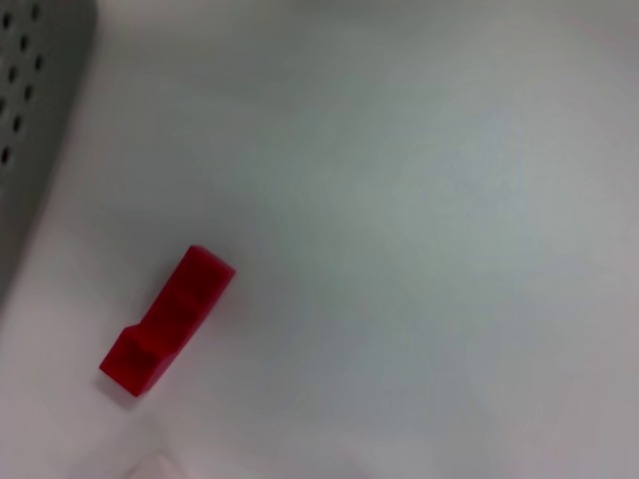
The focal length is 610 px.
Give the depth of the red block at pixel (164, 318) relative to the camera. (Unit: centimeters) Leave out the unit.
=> 19.4
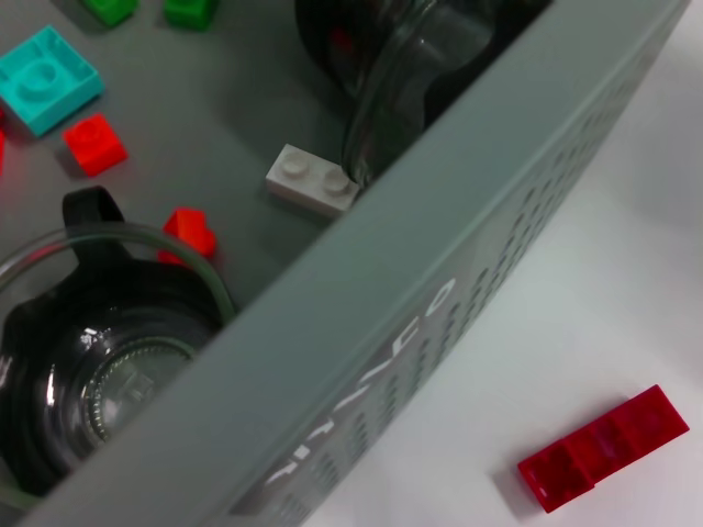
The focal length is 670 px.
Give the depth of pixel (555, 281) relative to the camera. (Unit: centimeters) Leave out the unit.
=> 22.4
